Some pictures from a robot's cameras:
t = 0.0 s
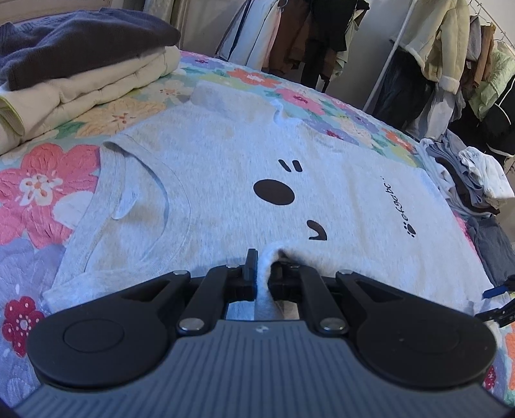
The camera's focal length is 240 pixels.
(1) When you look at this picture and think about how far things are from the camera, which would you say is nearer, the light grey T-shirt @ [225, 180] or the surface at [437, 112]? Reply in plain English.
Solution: Of the two, the light grey T-shirt @ [225, 180] and the surface at [437, 112], the one nearest the camera is the light grey T-shirt @ [225, 180].
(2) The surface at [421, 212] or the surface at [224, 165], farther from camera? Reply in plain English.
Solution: Seen from the camera, of the surface at [421, 212] and the surface at [224, 165] the further one is the surface at [421, 212].
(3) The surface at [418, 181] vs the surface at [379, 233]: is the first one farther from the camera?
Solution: yes
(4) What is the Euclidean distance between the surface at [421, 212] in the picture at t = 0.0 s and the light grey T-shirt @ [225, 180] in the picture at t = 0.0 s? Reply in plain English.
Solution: The Euclidean distance from the surface at [421, 212] in the picture at t = 0.0 s to the light grey T-shirt @ [225, 180] in the picture at t = 0.0 s measures 0.387 m.
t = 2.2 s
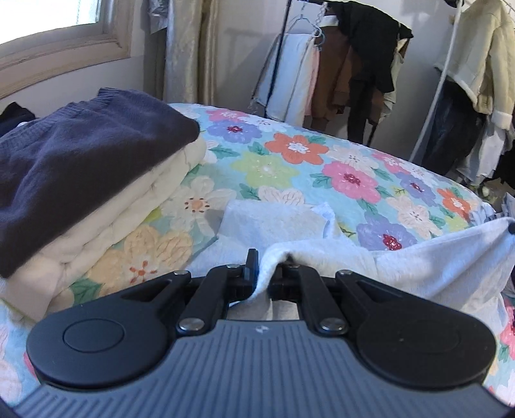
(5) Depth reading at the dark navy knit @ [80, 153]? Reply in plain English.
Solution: The camera is separated from the dark navy knit @ [80, 153] by 0.226 m.
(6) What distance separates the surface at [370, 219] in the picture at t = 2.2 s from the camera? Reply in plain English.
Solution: Measured from the camera, the surface at [370, 219] in the picture at t = 2.2 s is 0.454 m away.
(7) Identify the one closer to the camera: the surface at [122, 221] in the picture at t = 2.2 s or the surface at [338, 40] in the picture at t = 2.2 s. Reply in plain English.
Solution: Between the surface at [122, 221] in the picture at t = 2.2 s and the surface at [338, 40] in the picture at t = 2.2 s, the one more in the foreground is the surface at [122, 221] in the picture at t = 2.2 s.
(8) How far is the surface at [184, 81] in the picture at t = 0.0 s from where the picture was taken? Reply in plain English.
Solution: The surface at [184, 81] in the picture at t = 0.0 s appears at a camera distance of 0.504 m.
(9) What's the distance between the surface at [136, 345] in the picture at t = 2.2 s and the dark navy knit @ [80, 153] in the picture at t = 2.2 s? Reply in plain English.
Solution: The straight-line distance between the surface at [136, 345] in the picture at t = 2.2 s and the dark navy knit @ [80, 153] in the picture at t = 2.2 s is 0.273 m.
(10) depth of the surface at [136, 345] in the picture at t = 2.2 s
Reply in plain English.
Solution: The distance between the lens and the surface at [136, 345] in the picture at t = 2.2 s is 0.046 m.
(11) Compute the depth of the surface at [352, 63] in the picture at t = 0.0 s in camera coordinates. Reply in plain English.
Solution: Measured from the camera, the surface at [352, 63] in the picture at t = 0.0 s is 1.194 m away.
